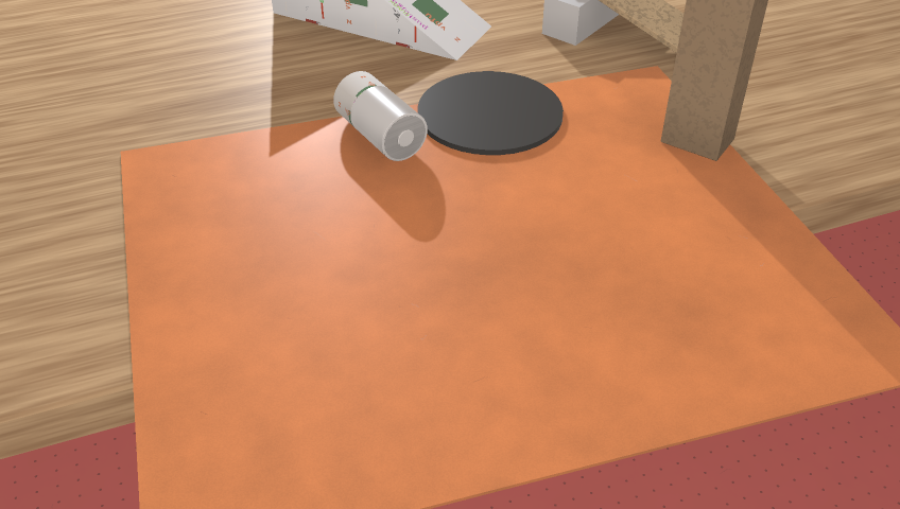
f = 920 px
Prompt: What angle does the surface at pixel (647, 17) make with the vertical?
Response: Around 73 deg

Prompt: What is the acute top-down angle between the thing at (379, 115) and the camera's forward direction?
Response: Around 34 deg

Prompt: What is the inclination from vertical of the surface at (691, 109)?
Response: Around 0 deg

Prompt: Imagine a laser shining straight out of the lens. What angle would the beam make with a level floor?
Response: Around 41 deg

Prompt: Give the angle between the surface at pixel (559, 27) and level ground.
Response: Around 90 deg

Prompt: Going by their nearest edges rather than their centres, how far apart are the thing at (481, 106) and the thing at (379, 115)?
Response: Around 0.5 inches

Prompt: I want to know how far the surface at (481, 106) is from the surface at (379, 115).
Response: Around 3.4 inches

